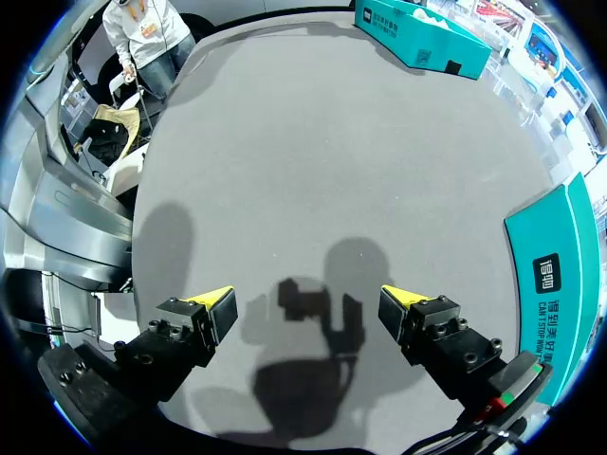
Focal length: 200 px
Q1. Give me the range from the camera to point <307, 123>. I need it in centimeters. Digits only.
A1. 28.7

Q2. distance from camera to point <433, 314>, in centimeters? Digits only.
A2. 6.0

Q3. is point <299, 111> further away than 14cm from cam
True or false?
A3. true

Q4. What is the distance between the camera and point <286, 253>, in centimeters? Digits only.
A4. 22.6

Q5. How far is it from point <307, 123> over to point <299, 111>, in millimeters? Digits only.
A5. 34

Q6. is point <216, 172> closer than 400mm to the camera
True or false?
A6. true

